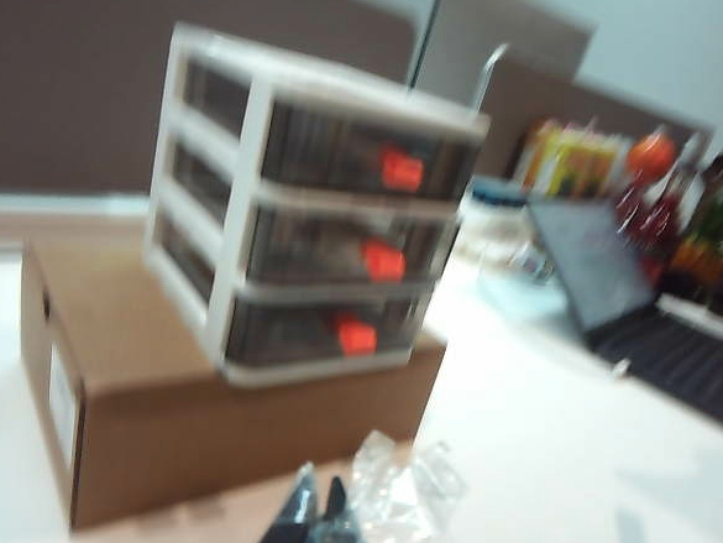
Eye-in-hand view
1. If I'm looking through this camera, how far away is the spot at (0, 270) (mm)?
519mm
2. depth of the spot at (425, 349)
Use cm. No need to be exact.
39cm
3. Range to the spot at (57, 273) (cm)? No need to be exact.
35cm
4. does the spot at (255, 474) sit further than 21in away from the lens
No
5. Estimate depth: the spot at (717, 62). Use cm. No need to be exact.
164cm
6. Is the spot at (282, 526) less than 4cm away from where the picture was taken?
No
